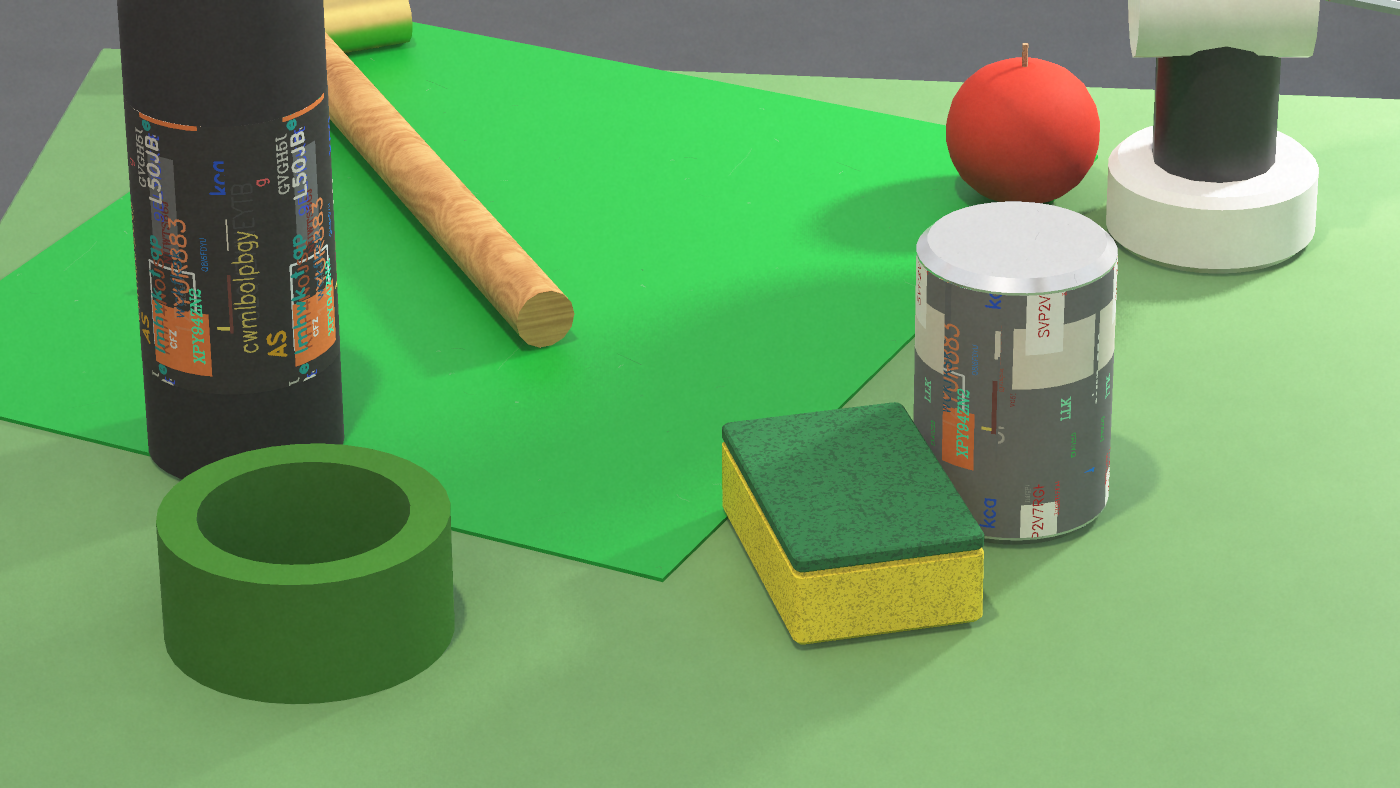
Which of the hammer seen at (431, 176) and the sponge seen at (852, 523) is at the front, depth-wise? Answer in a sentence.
Comparing how far the hammer seen at (431, 176) and the sponge seen at (852, 523) are from the camera, the nearer is the sponge.
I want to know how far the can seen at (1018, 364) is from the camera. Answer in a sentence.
As far as I can tell, the can seen at (1018, 364) is 1.65 meters from the camera.
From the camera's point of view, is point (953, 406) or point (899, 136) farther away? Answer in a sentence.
Given point (899, 136) and point (953, 406), the farther one from the lens is point (899, 136).
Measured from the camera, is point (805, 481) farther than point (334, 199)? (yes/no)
No.
